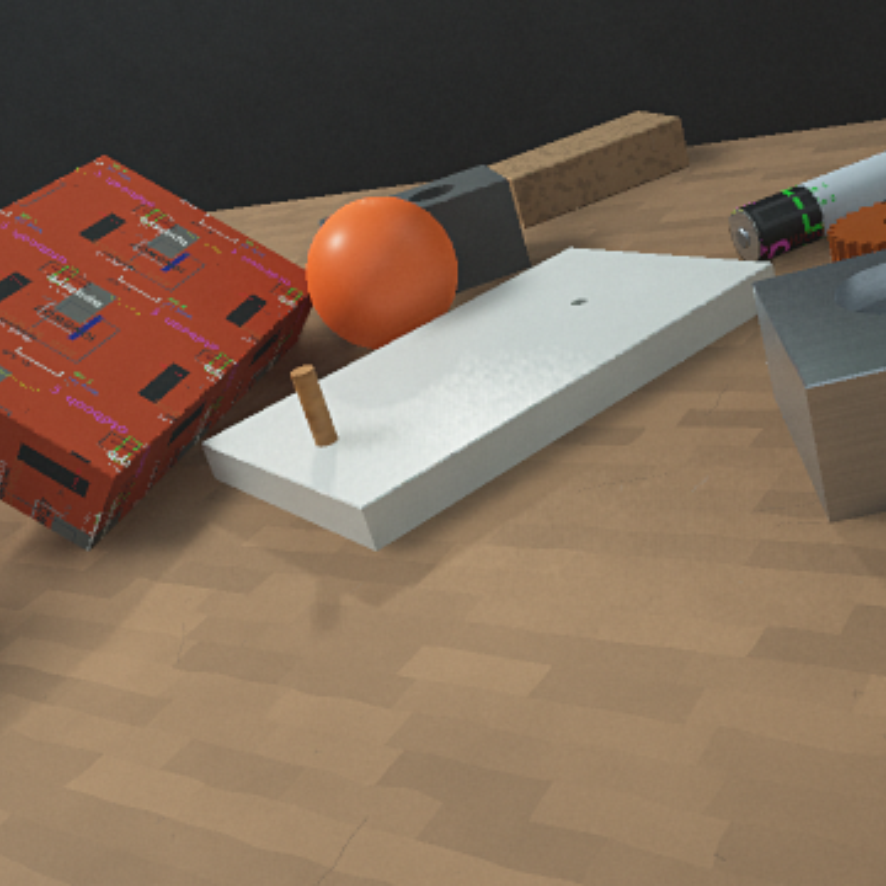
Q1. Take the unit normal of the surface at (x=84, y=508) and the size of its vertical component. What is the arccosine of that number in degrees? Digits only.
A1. 90

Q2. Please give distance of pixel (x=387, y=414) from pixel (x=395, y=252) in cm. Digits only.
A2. 8.4

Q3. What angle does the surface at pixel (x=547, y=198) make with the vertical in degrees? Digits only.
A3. 0

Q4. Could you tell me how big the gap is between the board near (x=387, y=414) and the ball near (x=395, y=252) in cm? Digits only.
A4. 0.4

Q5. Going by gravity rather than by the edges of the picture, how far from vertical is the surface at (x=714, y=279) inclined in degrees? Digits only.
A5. 89

